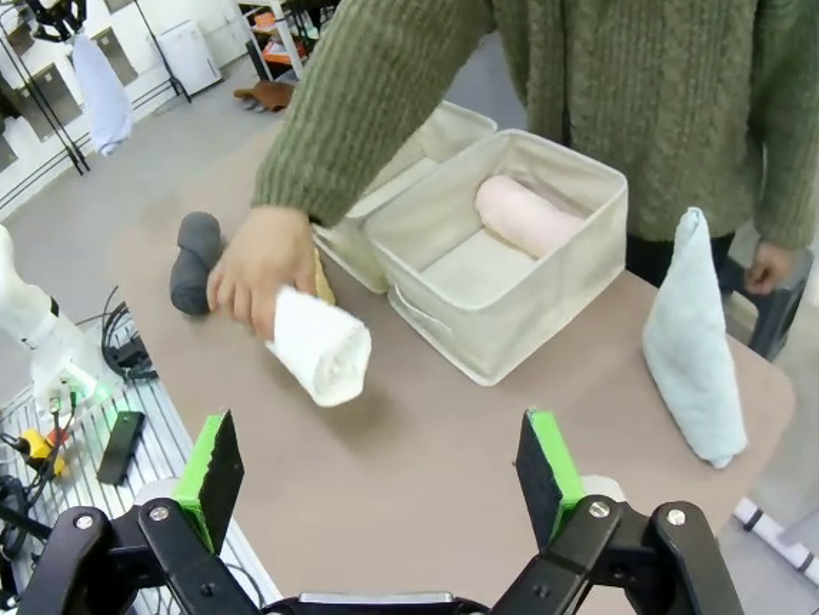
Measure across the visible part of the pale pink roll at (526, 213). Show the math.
Real size ~ 7.7 cm
Opposite edges: (510, 242), (537, 194)
Apparent size = sqrt((537 - 510)**2 + (242 - 194)**2) = 55 px
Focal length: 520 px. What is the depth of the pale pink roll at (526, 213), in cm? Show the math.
Distance = focal length * real size / apparent size = 520 * 7.7 / 55 = 72.8 cm
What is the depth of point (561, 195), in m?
0.688
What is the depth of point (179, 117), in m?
3.802
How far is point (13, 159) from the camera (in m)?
3.552
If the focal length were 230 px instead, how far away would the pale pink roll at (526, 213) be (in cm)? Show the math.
Distance = focal length * real size / apparent size = 230 * 7.7 / 55 = 32.2 cm
